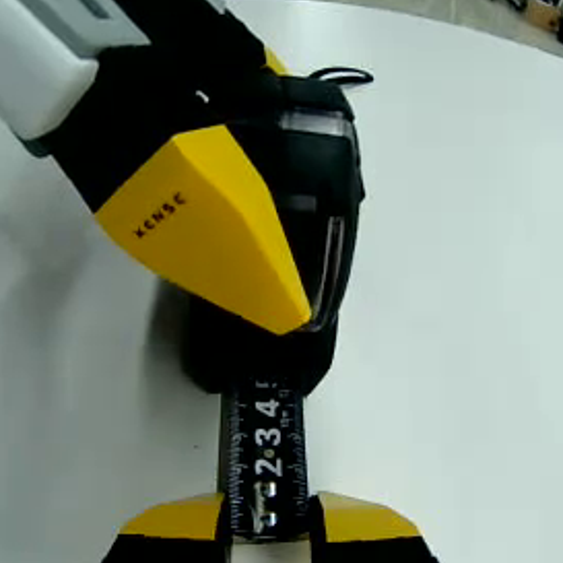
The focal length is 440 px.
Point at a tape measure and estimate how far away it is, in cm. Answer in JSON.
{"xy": [265, 452], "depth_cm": 11.7}
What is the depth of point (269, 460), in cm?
11.6
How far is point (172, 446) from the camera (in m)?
0.14
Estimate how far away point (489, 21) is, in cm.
285.9
